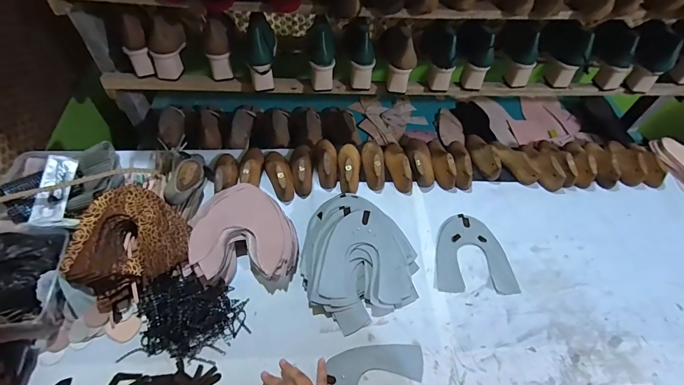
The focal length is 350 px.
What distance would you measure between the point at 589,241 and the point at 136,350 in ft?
2.964

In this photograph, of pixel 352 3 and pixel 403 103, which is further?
pixel 403 103

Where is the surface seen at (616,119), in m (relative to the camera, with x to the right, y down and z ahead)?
(0.907, -0.241, 1.170)

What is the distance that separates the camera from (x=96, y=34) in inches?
31.12

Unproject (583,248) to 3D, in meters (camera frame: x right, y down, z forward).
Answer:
(0.512, 0.120, 0.750)

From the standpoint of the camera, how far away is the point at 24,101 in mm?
800

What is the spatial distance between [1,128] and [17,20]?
243 mm

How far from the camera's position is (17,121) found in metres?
0.783

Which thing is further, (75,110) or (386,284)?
(75,110)

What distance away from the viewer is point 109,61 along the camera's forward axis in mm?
843

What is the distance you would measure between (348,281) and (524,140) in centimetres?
81.2

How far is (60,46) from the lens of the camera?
0.946 metres

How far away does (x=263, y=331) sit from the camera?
616mm

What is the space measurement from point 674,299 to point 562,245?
0.217m

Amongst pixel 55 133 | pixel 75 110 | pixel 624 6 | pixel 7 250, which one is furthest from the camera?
pixel 75 110

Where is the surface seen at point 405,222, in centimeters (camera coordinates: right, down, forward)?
(13.5, 6.4, 74.9)

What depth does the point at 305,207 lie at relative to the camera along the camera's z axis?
30.07 inches

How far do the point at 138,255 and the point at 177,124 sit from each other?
0.458 m

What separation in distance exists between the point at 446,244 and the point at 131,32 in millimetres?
804

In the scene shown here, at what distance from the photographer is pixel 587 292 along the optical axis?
687 millimetres

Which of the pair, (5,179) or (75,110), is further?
(75,110)

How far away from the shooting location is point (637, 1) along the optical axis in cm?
69.5

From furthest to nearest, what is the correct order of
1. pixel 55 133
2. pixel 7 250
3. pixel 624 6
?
pixel 55 133 > pixel 624 6 > pixel 7 250
